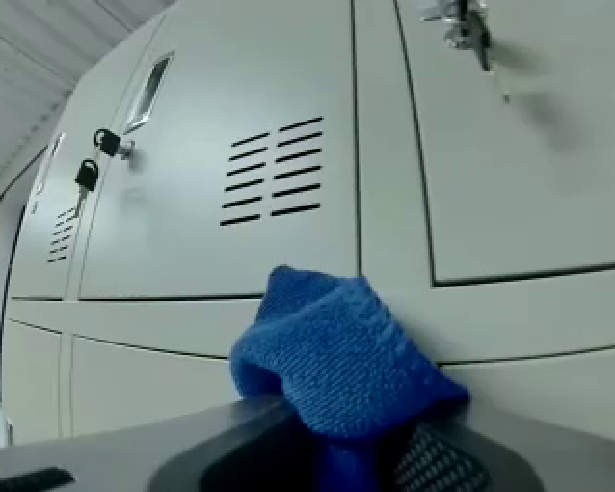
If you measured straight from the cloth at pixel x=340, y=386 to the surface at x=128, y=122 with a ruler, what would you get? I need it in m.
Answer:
0.340 metres
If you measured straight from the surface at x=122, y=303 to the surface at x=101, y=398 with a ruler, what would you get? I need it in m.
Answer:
0.077 metres
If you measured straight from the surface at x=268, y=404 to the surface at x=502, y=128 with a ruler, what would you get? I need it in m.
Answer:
0.151 metres
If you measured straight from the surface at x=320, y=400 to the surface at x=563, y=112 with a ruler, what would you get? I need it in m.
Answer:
0.163 metres
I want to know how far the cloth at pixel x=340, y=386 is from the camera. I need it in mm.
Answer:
76 millimetres
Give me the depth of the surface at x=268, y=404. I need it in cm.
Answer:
8.4 centimetres
